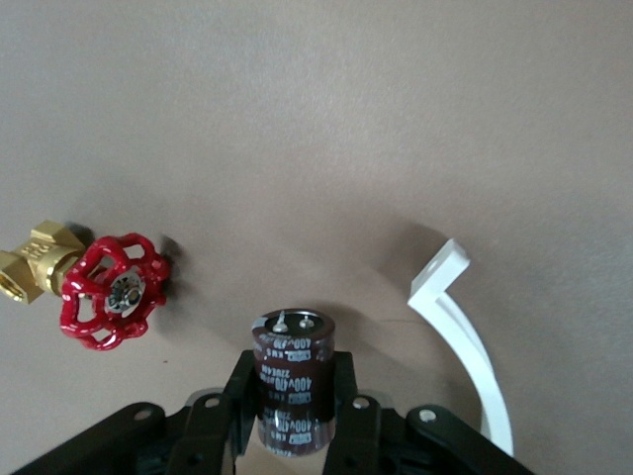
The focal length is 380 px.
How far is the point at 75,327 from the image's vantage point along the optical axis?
14.8cm

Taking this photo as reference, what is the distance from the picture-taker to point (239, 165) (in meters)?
0.171

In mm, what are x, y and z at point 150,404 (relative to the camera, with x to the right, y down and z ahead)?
(-51, 49, 114)

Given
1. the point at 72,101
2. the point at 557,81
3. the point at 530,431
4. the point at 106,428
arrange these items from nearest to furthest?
the point at 106,428 → the point at 557,81 → the point at 530,431 → the point at 72,101

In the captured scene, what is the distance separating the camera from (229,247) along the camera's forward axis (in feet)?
0.586

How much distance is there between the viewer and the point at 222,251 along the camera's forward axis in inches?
7.08

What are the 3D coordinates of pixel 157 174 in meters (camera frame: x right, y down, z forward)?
(-0.077, -0.032, 0.181)

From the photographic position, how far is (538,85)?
0.456 ft

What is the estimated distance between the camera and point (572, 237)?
5.70 inches

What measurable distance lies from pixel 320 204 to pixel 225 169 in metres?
0.047

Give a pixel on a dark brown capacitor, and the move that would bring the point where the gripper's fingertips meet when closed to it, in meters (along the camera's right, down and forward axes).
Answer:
[293,381], offset (0.001, -0.014, -0.033)

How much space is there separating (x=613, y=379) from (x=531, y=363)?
0.098ft

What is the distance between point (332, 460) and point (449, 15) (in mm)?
152

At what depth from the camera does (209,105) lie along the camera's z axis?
6.66 inches

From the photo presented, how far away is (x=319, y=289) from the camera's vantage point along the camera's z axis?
0.565ft

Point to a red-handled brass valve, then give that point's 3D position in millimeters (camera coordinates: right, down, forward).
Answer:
[110,293], at (-84, 21, 152)

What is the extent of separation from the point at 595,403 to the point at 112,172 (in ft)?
0.777

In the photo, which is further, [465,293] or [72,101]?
[72,101]

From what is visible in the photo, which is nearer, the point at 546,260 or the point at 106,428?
the point at 106,428
